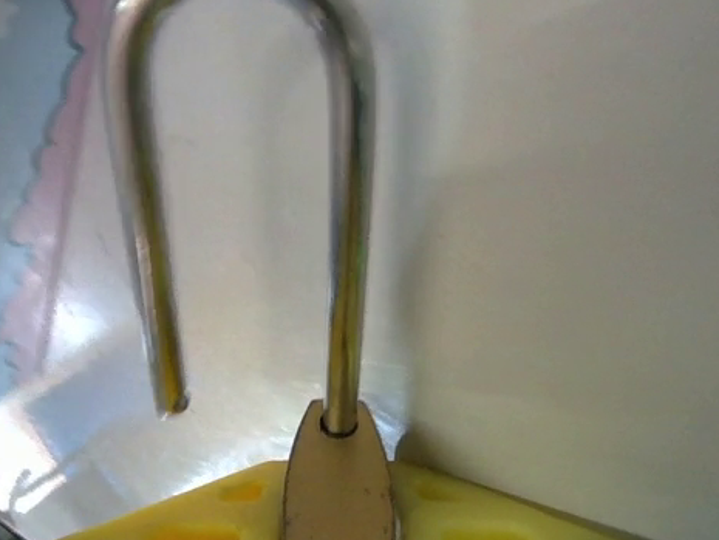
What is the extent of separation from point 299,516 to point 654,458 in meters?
0.04

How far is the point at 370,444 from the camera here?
79 mm

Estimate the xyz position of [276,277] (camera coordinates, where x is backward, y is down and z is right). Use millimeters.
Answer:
(-86, 1, -12)

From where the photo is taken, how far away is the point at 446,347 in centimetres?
7.2

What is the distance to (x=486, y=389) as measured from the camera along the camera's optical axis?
71 millimetres

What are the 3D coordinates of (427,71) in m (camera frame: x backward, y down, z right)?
(-0.056, -0.018, 0.006)

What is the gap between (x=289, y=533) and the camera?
0.221 feet

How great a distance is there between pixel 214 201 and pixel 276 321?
0.02m

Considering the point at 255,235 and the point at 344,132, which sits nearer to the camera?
the point at 344,132

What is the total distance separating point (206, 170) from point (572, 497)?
62mm

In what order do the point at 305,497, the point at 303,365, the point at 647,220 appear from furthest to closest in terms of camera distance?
the point at 303,365 → the point at 305,497 → the point at 647,220

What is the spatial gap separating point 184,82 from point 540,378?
5.6 centimetres

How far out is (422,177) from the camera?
6.2 centimetres

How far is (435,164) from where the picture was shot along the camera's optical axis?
6.1cm

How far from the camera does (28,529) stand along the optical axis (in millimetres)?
360

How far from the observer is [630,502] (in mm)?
67

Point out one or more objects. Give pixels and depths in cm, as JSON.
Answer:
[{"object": "padlock", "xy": [339, 520], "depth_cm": 6.9}]

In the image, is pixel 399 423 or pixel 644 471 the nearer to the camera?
pixel 644 471
